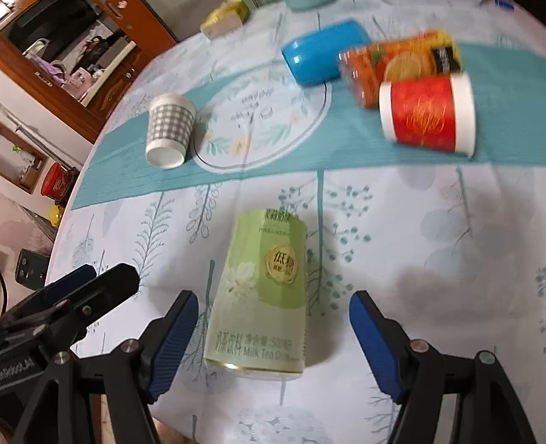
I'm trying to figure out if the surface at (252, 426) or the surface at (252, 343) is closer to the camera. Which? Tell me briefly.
The surface at (252, 343), I think.

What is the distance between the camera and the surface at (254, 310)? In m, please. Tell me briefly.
0.136 m, roughly.

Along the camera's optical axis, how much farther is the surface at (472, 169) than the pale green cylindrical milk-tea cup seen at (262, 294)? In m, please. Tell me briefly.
Looks like 0.027 m.

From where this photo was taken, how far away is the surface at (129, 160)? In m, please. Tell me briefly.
I'd say 0.405 m.

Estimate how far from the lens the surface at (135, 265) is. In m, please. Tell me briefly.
Maybe 0.283 m.

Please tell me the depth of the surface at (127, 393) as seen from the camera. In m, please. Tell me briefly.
0.052 m.

